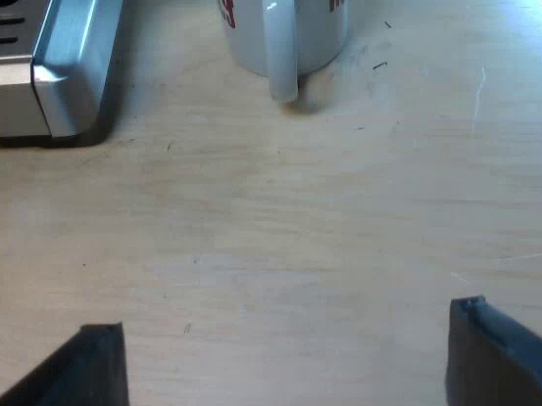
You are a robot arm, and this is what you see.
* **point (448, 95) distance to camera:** 36.5 cm
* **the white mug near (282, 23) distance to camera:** 31.0 cm
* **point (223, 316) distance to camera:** 29.9 cm
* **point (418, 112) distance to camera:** 36.0 cm
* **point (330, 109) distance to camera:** 36.8 cm
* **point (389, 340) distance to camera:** 28.4 cm
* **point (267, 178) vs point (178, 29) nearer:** point (267, 178)
